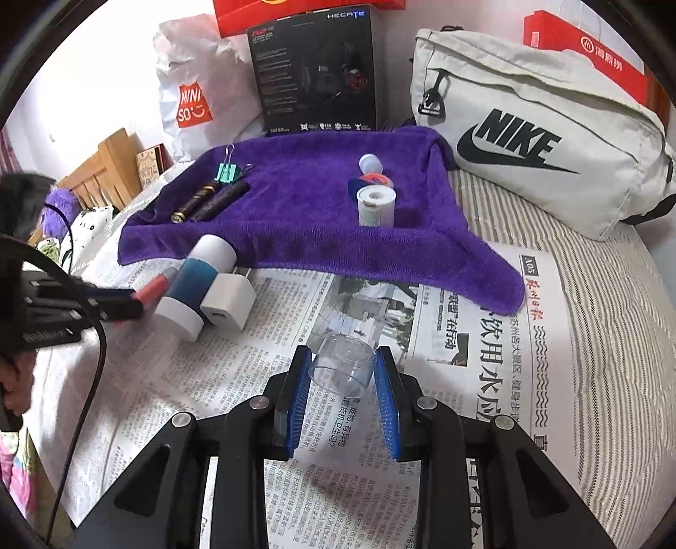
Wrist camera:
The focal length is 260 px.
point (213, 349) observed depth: 6.1 inches
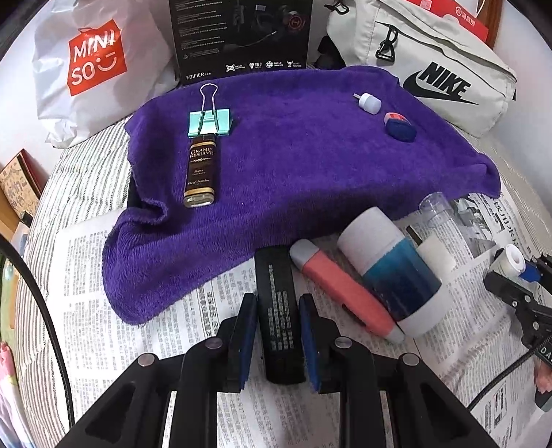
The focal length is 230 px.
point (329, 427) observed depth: 3.1 inches
